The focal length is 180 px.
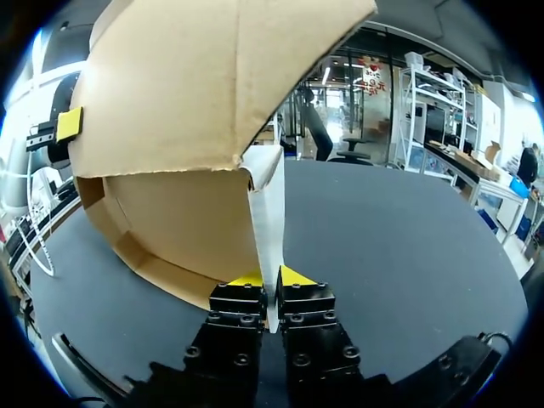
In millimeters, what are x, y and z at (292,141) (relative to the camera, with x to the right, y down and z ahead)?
(272, -913, 2477)

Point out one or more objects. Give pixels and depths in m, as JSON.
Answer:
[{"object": "lid", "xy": [187, 102], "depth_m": 0.047}]

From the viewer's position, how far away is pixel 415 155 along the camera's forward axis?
1944 mm

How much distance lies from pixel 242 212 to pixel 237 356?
0.075 m

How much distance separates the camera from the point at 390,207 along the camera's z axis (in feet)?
0.882

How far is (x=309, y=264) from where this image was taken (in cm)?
18.5

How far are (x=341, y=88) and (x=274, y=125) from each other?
1.386 metres

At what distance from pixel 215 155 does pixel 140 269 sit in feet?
0.671

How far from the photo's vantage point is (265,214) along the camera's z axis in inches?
2.49

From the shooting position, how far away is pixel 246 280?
0.092 meters

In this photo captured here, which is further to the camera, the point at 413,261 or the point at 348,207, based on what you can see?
the point at 348,207

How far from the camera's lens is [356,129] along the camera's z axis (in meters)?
2.623

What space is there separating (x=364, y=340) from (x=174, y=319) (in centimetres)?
17.1

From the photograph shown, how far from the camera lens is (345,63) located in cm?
204.4

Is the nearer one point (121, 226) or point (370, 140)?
point (121, 226)

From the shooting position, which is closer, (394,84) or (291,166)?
(291,166)

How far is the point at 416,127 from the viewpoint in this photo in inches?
69.97

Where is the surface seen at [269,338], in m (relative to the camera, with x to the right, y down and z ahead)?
(-0.004, 0.108, 0.115)
